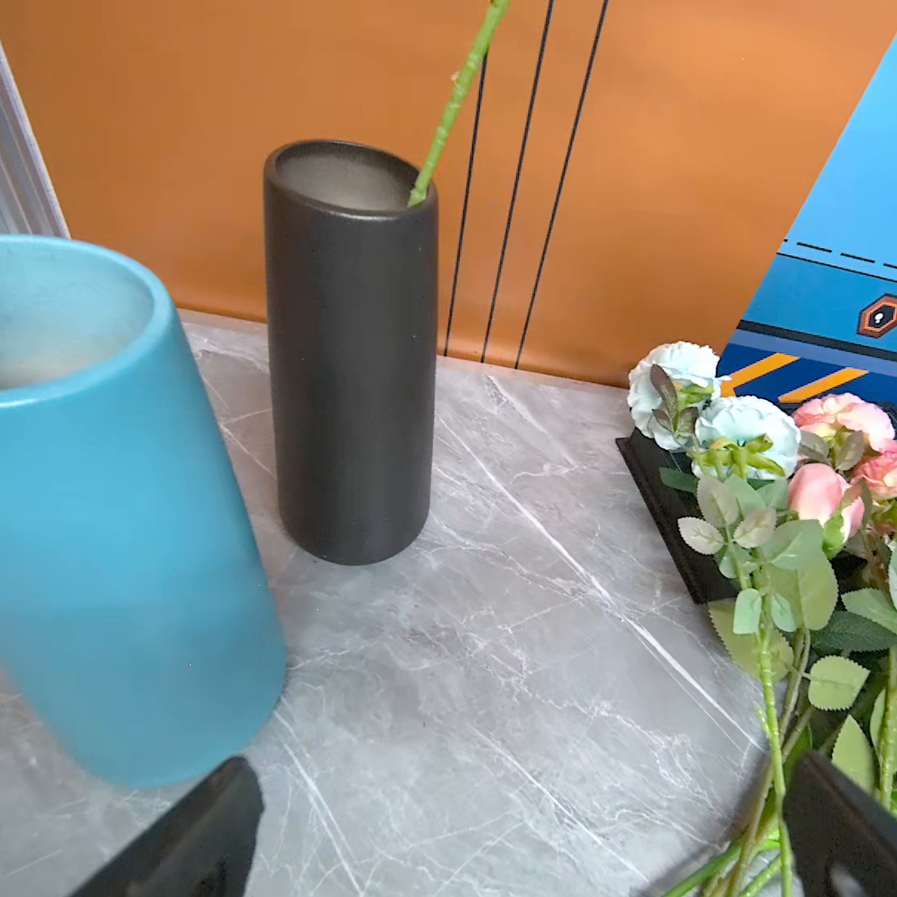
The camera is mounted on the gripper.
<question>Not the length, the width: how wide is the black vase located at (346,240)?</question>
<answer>7.7 cm</answer>
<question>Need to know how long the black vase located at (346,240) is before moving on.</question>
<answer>21.4 cm</answer>
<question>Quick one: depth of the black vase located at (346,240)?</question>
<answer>21.2 cm</answer>
